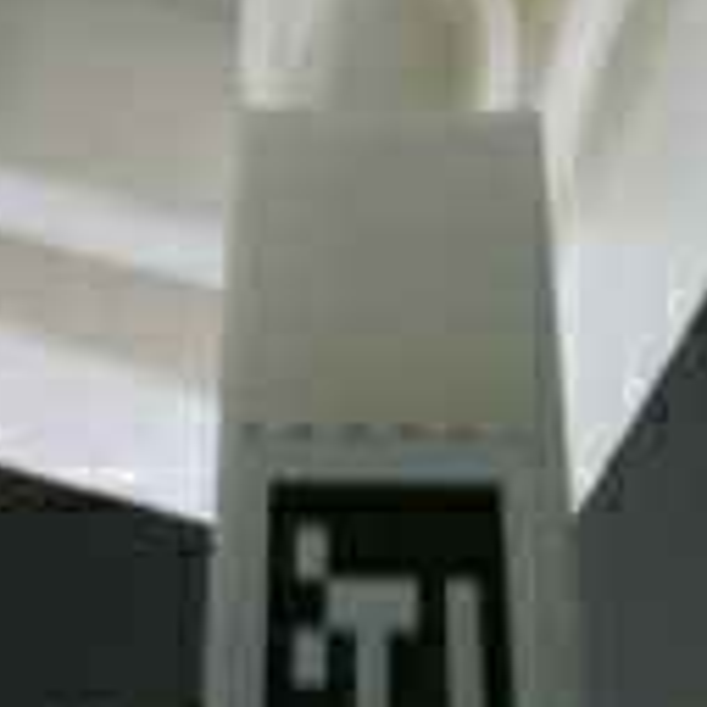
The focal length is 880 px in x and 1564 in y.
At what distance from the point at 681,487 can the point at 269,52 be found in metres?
0.131

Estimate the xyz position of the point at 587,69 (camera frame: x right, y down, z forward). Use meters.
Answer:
(0.029, -0.020, 0.108)

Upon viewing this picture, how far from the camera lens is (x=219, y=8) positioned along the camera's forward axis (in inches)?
5.20

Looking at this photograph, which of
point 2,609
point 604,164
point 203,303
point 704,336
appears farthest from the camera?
point 2,609

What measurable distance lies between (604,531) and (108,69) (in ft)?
0.426

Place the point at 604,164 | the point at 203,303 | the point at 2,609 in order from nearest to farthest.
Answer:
the point at 604,164, the point at 203,303, the point at 2,609

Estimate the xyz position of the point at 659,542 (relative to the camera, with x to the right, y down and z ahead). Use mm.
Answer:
(71, 25, 207)

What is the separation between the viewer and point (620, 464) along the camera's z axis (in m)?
0.193

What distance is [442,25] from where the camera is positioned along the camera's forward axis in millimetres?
95

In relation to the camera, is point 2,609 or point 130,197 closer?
point 130,197

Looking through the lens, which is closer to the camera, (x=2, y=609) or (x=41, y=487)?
(x=41, y=487)

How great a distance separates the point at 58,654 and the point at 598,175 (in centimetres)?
16.5

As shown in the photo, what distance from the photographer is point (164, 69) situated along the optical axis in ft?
0.420

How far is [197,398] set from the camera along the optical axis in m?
0.133

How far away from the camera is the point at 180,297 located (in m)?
0.134

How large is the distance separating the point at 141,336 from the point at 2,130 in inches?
1.02

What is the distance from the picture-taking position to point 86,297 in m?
0.129

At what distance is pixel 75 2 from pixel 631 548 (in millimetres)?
143

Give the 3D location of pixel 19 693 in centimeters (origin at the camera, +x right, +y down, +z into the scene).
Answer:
(-9.0, 5.2, 23.6)

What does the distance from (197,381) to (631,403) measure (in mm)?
66

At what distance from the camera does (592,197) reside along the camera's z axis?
11.7 cm

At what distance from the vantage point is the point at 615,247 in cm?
12.1

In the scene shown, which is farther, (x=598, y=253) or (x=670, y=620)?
(x=670, y=620)
